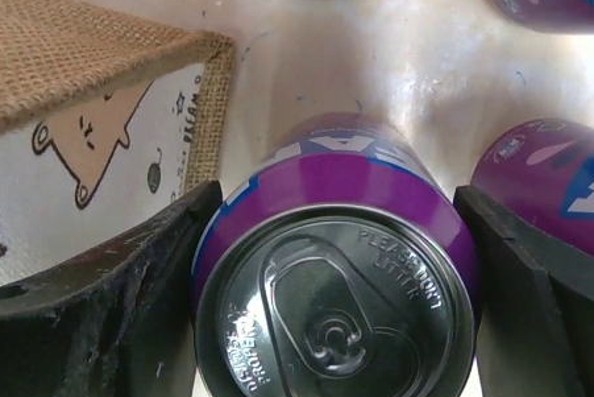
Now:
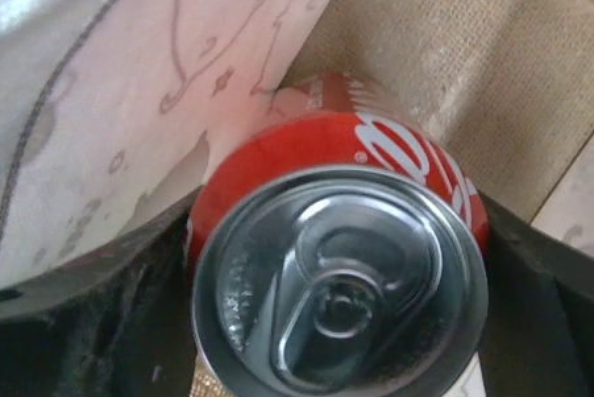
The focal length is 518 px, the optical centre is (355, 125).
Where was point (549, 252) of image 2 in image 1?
on the gripper
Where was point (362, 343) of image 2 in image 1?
moved
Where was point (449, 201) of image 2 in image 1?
moved
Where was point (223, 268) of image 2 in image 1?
moved
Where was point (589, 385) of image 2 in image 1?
on the gripper
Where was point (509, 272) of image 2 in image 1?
on the gripper
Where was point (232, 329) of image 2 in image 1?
moved
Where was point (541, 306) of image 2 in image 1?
on the gripper
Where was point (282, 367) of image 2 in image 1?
moved
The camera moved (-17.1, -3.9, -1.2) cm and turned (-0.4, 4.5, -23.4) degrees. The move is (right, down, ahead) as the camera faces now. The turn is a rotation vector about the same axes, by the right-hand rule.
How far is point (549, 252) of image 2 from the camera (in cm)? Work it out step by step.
Match in image 1: it moves with the camera, so can't triangulate
Estimated depth ~ 9.5 cm
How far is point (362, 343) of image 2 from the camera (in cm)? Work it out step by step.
Match in image 1: it moved, so can't triangulate
Estimated depth ~ 9.3 cm
